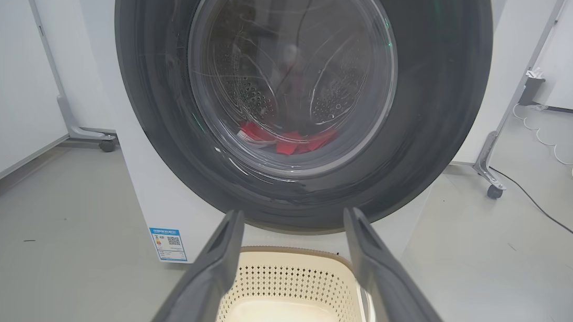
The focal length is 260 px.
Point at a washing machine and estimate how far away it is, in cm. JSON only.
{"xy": [295, 94], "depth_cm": 42.3}
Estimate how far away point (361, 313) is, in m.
0.409
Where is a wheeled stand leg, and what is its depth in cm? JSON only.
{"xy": [480, 166], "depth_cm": 102.7}
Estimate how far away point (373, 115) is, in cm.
38.3
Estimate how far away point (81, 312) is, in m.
0.475
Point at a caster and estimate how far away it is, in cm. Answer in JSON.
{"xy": [494, 192], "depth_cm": 93.3}
